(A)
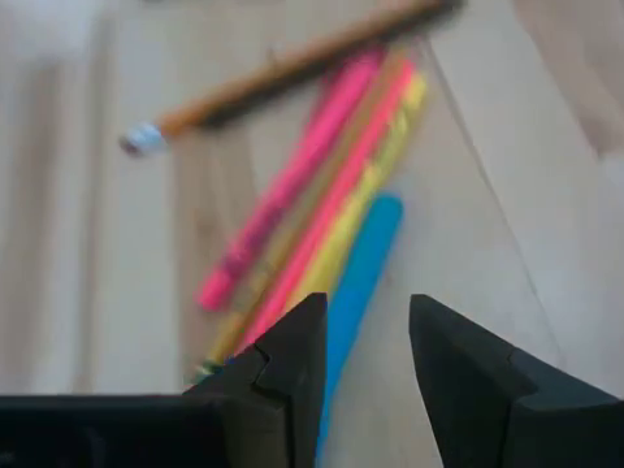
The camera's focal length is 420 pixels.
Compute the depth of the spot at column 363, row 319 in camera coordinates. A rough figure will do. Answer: 152 millimeters.
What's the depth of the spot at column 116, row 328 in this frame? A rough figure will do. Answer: 170 millimeters.
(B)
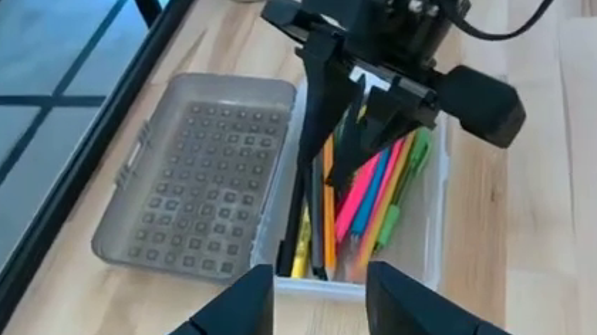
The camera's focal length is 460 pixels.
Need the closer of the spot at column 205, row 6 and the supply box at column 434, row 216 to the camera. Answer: The supply box at column 434, row 216.
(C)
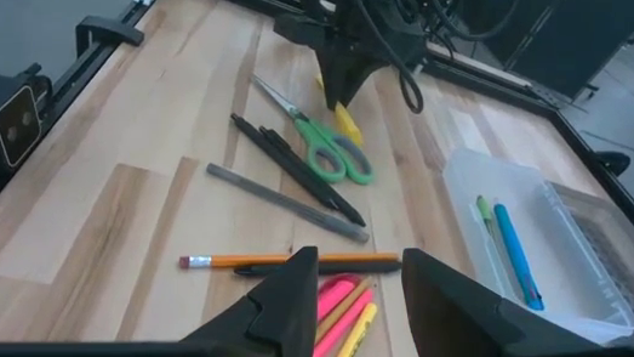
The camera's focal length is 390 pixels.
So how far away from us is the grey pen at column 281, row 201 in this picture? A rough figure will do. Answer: 335 millimeters.
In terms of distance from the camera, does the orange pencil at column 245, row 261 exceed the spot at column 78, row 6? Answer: No.
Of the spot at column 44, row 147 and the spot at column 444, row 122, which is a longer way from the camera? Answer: The spot at column 444, row 122.
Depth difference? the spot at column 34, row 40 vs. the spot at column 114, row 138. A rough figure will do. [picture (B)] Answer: 1980 millimeters.
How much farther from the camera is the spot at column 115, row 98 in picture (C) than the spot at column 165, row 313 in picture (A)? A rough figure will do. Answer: 192 millimeters.
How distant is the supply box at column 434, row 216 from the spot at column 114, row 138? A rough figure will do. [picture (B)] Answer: 356 millimeters.
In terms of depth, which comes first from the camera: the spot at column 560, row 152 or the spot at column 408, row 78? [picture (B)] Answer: The spot at column 408, row 78.
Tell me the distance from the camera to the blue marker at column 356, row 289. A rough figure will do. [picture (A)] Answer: 146 millimeters.
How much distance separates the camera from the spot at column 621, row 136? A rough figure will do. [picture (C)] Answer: 3649 millimeters.
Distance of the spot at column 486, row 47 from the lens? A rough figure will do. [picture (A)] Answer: 190 millimeters.
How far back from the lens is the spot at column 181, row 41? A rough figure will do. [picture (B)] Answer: 609 millimeters.
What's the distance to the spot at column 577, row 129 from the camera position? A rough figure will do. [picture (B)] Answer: 391 millimeters.
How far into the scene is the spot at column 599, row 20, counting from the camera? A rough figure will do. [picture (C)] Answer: 3398 millimeters.
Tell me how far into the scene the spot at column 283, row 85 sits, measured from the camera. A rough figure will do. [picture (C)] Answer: 487 millimeters.
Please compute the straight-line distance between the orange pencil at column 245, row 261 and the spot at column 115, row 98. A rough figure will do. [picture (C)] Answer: 204 millimeters.
